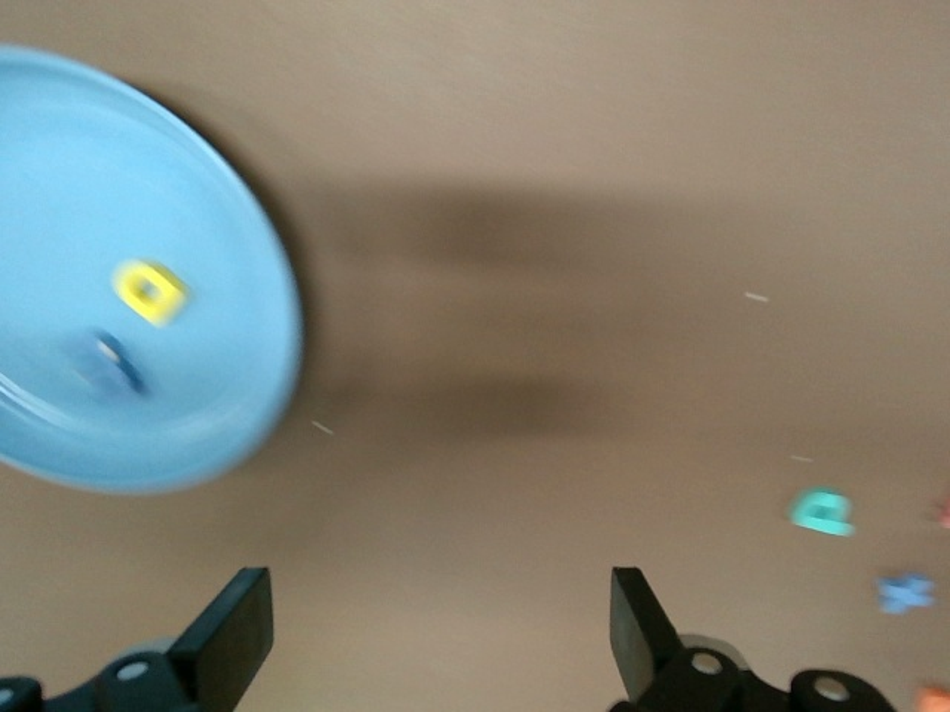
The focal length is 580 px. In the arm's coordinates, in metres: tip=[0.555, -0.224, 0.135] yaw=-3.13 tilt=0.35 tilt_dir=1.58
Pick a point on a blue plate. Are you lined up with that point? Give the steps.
Blue plate: at (120, 401)
Spot straight below the gripper: (458, 364)
Offset right in the image ≈ -0.174 m
Offset up in the image ≈ -0.013 m
Image right, in the arm's axes = (cos(yaw), sin(yaw)) = (cos(-3.13), sin(-3.13)) = (-1.000, -0.012)
Image up, in the arm's axes = (-sin(yaw), cos(yaw)) = (0.012, -1.000)
Move = offset right * image right + offset up * image up = -0.174 * (-1.000, -0.012) + (-0.013) * (0.012, -1.000) = (0.174, 0.015) m
Target = tip + move = (0.555, -0.224) + (0.174, 0.015) = (0.729, -0.209) m
Distance to move = sqrt(0.174^2 + 0.015^2) = 0.175 m
Lined up (within 0.02 m)? 0.175 >= 0.02, so no
